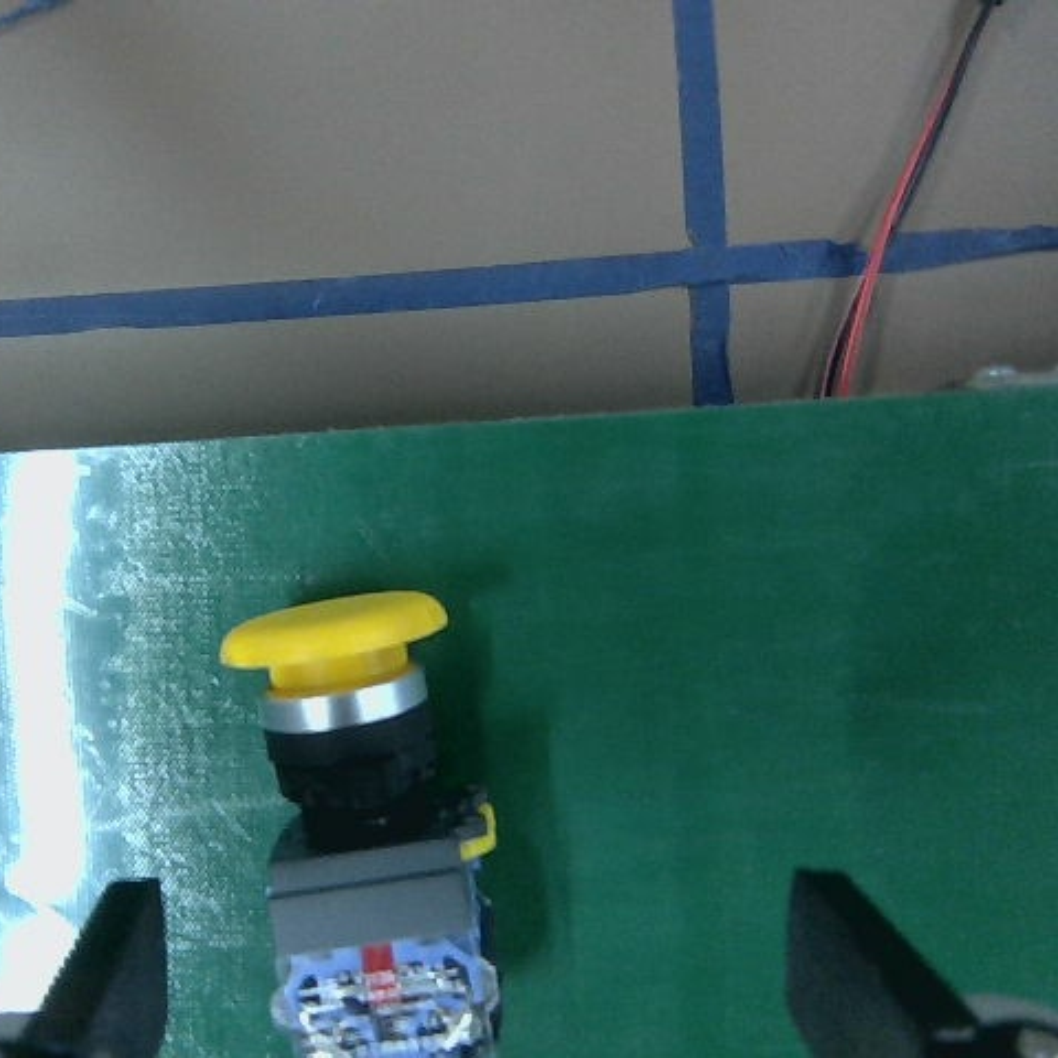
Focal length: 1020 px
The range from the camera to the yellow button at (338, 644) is 7 inches.
